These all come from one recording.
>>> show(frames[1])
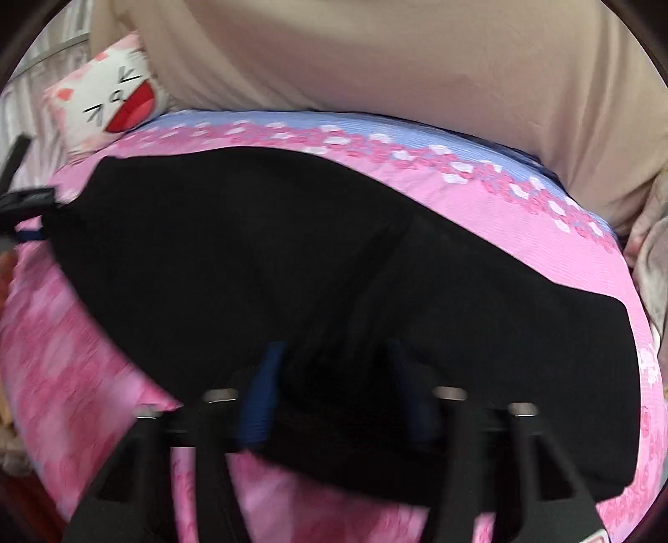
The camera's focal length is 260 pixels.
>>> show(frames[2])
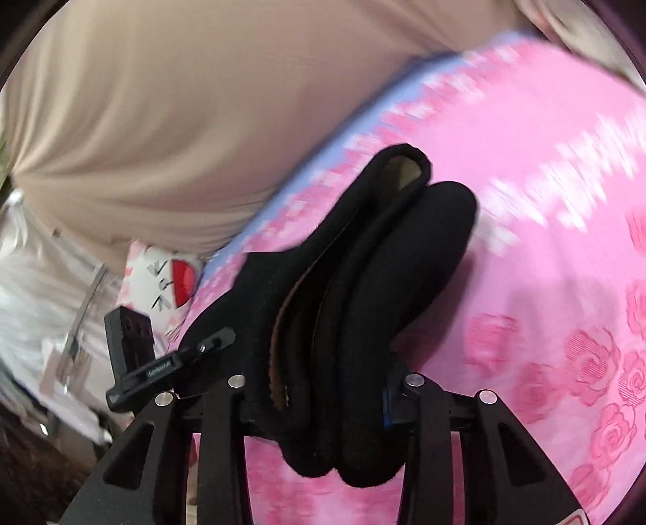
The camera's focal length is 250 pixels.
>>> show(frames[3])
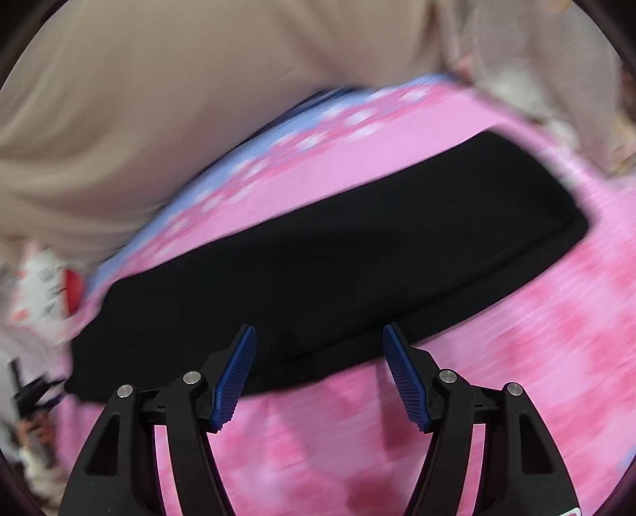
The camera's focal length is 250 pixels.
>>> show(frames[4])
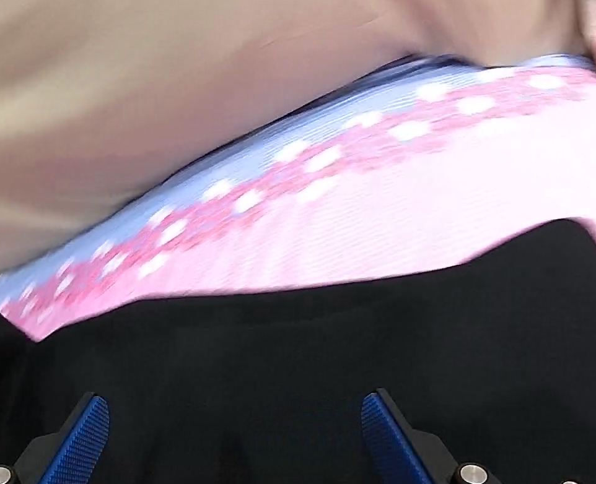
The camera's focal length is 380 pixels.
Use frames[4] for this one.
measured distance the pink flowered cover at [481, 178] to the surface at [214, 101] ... 33.6 centimetres.
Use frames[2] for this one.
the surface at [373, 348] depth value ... 8.3 centimetres.
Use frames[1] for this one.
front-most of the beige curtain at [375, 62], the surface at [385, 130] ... The beige curtain at [375, 62].
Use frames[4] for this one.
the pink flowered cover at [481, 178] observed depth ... 29.4 centimetres.
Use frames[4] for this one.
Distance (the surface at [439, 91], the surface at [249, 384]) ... 41.4 centimetres.
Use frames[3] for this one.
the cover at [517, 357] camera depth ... 9.9 centimetres.
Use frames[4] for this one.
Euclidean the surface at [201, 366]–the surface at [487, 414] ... 17.8 centimetres.
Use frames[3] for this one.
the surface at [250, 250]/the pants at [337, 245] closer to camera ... The pants at [337, 245].
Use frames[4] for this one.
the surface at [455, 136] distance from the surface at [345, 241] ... 17.5 centimetres.
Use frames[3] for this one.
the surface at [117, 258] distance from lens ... 54.7 centimetres.
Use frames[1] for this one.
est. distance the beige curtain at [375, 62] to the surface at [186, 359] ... 47.2 centimetres.
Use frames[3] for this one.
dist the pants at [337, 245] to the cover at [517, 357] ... 15.4 centimetres.
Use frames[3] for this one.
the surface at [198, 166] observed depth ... 47.0 centimetres.
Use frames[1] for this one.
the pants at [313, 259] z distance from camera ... 16.4 centimetres.
